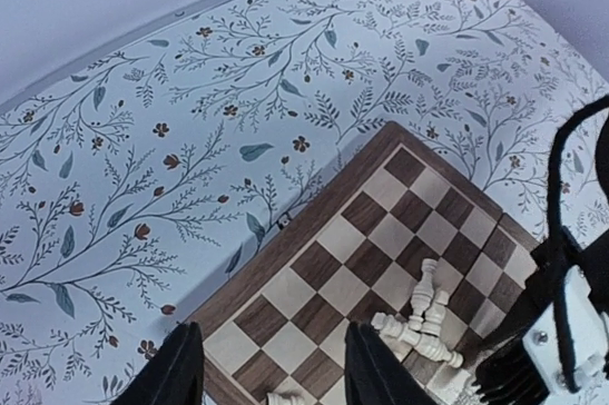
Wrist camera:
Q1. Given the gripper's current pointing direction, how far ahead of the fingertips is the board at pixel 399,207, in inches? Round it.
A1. 8in

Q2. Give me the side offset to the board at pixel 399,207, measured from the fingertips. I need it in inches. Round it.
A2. Right by 4in

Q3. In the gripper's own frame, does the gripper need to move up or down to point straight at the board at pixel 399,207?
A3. Down

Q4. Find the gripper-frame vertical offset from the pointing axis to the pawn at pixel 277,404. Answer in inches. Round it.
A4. Down by 7in

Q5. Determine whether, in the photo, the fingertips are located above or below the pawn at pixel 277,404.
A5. Above

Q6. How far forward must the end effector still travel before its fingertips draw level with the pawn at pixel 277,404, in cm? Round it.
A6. 6cm

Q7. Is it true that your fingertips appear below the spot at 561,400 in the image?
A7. No

